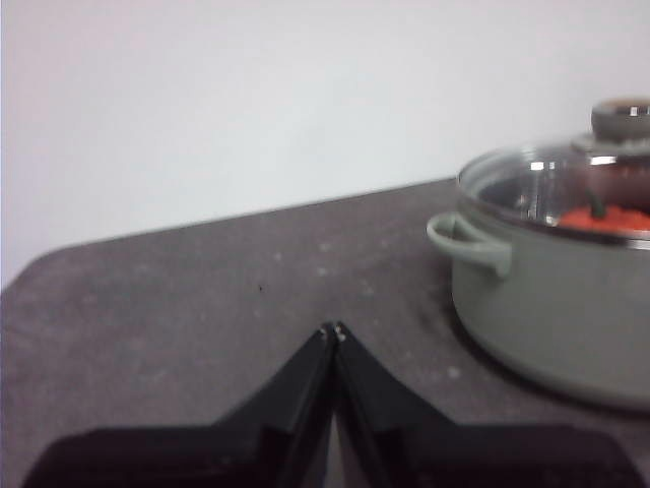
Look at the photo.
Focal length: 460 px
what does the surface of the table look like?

it's dark grey with small lighter specks scattered over it.

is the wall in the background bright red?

no, it's white.

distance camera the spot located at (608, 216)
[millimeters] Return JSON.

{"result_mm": 376}

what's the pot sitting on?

the pot is sitting on a dark tabletop.

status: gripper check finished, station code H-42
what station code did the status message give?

the station code is H-42.

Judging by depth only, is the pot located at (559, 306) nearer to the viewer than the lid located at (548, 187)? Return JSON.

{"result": true}

